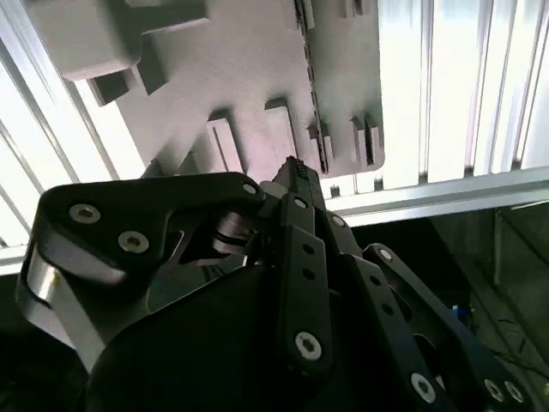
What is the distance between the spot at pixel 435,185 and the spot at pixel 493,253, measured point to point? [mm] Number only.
1199
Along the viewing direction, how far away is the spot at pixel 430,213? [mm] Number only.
322
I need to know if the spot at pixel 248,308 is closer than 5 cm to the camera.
Nope.
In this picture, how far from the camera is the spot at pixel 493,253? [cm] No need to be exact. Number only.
127
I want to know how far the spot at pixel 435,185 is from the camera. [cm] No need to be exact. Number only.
31
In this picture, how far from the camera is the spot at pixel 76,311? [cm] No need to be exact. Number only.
7
